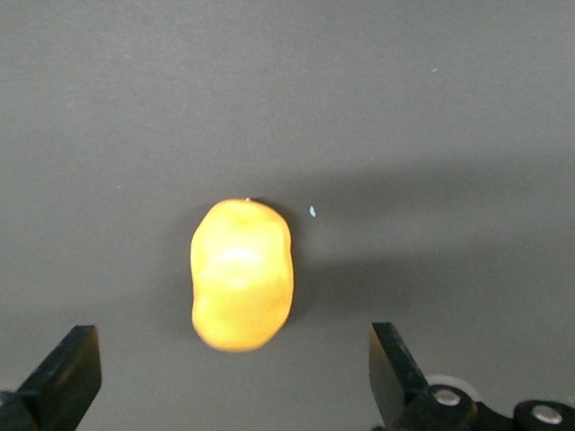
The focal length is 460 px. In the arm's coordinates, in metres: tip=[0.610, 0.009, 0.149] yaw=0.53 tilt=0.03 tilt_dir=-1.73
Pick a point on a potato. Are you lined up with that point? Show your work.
Potato: at (240, 272)
Where the gripper would land: (250, 270)
Error right in the image ≈ -0.005 m
Error up in the image ≈ -0.001 m
Image right, in the arm's axes = (cos(yaw), sin(yaw)) = (cos(0.53), sin(0.53)) = (0.863, 0.506)
Image up, in the arm's axes = (-sin(yaw), cos(yaw)) = (-0.506, 0.863)
Move = error right × image right + error up × image up = -0.005 × (0.863, 0.506) + (-0.001) × (-0.506, 0.863) = (-0.004, -0.003) m
Target = tip + move = (0.610, 0.009) + (-0.004, -0.003) = (0.606, 0.006) m
Length of the move = √((-0.004)² + (-0.003)²) = 0.005 m
Lined up (within 0.02 m)? 0.005 < 0.02, so yes
